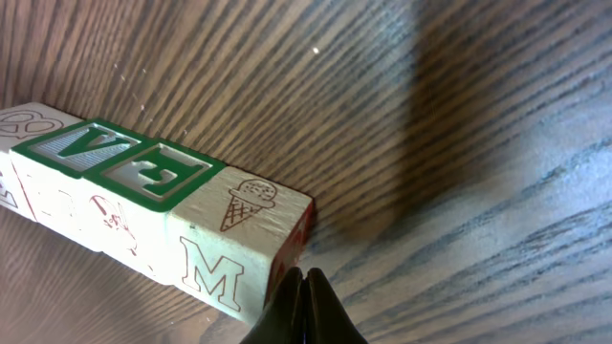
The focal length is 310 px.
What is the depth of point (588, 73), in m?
0.059
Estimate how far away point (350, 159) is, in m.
0.086
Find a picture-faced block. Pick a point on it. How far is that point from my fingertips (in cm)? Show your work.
Where the fingertips would meet: pixel (302, 284), depth ~ 9.5 cm
Picture-faced block: pixel (241, 218), depth ~ 8.4 cm
Forward = object depth - fingertip depth = 8.4 - 9.5 = -1.1 cm
Right of the fingertips ~ -1.6 cm
Down from the fingertips ~ -2.2 cm
Total distance = sqrt(forward**2 + right**2 + down**2) = sqrt((-1.1)**2 + (-1.6)**2 + (-2.2)**2) = 2.9 cm
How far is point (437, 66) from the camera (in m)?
0.068
